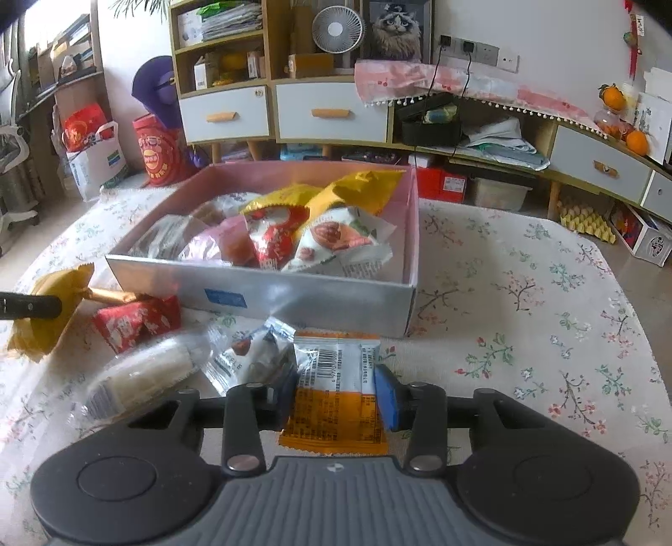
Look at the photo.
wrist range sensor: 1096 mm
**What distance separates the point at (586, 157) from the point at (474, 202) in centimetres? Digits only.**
45.6

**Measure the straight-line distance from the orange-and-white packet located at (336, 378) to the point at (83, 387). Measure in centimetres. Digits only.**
19.5

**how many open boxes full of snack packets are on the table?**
There is one open box of packets on the table.

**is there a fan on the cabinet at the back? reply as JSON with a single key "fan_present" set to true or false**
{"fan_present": true}

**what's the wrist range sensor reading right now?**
The wrist range sensor reads 1096 mm.

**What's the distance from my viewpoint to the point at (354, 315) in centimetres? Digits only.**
19.0

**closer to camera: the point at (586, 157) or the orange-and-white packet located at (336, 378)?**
orange-and-white packet located at (336, 378)

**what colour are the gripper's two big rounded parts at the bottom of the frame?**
They are black.

